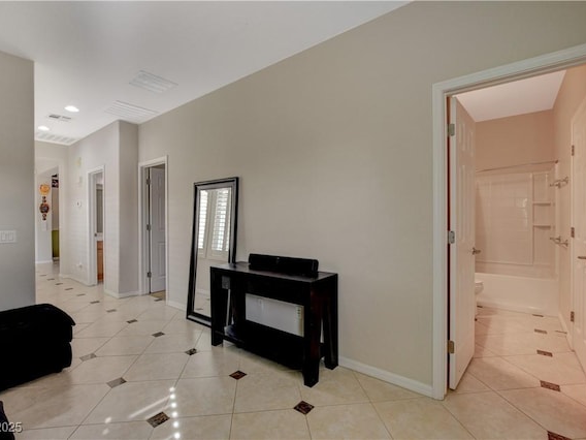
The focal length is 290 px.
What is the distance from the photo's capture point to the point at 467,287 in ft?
7.95

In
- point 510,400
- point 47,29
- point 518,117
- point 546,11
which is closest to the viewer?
point 546,11

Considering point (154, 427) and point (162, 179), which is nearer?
point (154, 427)

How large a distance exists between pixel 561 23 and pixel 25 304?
4.66 meters

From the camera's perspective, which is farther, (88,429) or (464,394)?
(464,394)

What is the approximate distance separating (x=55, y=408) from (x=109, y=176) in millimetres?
3773

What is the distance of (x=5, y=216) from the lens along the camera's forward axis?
2732 mm

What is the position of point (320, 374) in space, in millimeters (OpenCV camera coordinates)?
(223, 1249, 2382)

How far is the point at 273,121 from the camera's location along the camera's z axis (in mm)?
2987

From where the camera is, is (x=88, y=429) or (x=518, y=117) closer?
(x=88, y=429)

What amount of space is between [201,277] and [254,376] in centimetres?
172

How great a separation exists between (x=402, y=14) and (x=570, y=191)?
2442 mm

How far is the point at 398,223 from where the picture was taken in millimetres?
2200

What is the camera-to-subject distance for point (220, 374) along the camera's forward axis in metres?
2.38

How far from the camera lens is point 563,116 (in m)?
3.20

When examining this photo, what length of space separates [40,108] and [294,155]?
152 inches

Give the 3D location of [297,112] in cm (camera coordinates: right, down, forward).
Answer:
(5, -102, 279)

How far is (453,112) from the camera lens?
2091mm

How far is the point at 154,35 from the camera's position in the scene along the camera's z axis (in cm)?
249

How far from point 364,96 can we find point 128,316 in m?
3.77

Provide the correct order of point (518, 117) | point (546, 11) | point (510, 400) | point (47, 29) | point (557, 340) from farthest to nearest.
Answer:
1. point (518, 117)
2. point (557, 340)
3. point (47, 29)
4. point (510, 400)
5. point (546, 11)

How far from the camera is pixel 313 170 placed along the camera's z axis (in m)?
2.68

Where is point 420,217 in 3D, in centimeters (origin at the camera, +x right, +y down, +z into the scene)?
(91, -2, 210)
